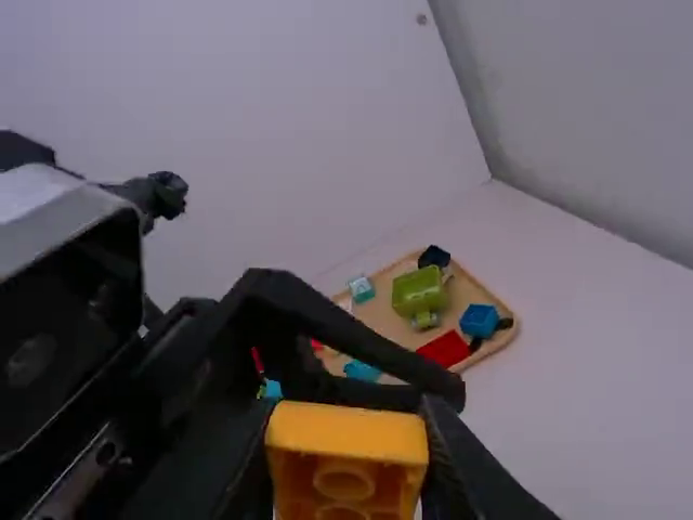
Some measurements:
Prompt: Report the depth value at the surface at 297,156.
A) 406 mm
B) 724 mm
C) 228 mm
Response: B

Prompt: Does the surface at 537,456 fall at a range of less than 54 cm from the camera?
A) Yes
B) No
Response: A

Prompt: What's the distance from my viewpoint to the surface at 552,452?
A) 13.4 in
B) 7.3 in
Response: A

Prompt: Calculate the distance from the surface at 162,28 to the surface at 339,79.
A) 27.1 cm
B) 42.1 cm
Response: A

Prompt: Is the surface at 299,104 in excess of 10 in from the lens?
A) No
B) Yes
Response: B

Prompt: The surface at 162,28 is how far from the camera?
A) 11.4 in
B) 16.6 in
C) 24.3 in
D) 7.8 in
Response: C

